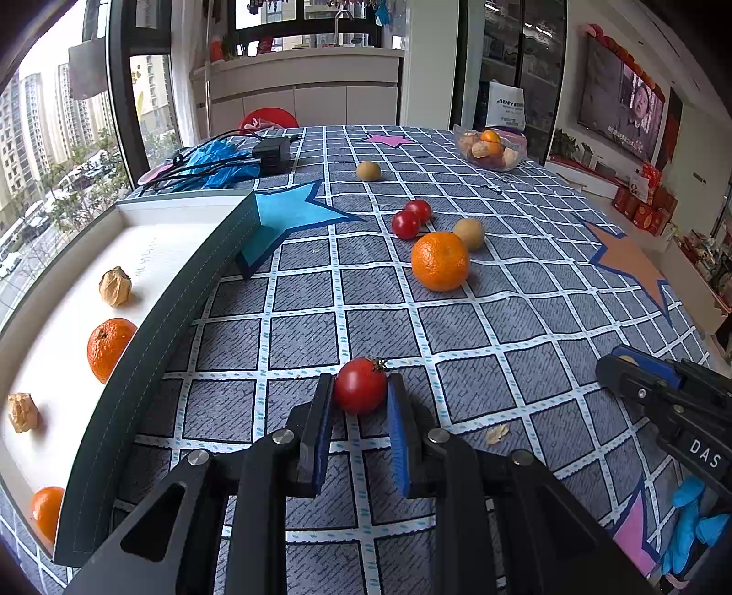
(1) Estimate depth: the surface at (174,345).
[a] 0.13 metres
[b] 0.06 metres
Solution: a
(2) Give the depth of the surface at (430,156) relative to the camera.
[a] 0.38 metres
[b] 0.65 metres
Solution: a
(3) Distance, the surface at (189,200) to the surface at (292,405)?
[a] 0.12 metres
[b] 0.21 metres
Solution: b
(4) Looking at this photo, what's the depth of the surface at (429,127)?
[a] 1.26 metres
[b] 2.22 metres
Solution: a
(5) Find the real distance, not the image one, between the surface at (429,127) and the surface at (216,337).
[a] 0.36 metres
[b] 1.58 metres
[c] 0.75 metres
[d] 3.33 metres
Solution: b
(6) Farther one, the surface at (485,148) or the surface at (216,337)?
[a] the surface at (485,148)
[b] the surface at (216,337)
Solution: a
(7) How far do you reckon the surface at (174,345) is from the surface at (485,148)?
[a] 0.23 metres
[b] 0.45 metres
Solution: b
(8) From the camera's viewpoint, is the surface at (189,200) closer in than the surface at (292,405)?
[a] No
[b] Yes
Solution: a
